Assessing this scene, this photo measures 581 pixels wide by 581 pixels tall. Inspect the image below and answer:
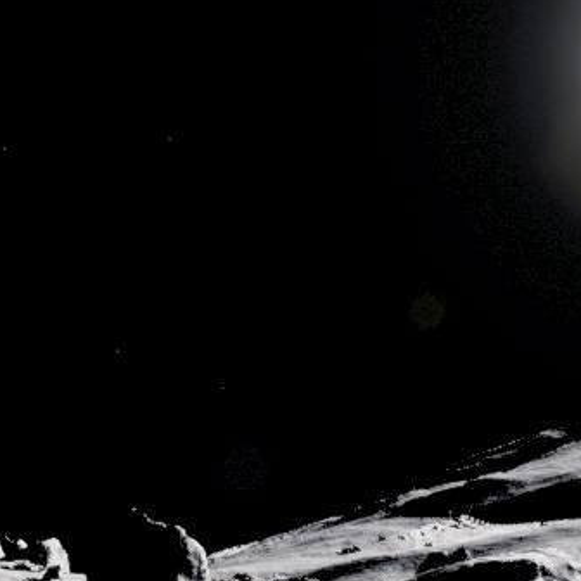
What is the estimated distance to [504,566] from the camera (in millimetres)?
4424

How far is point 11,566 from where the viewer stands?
2818 centimetres

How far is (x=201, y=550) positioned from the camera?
1538 centimetres

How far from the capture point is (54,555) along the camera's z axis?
36.1 m

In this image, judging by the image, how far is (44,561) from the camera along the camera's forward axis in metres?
35.4

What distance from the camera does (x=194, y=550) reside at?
15.2 meters

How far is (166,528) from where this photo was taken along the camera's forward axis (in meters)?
15.3
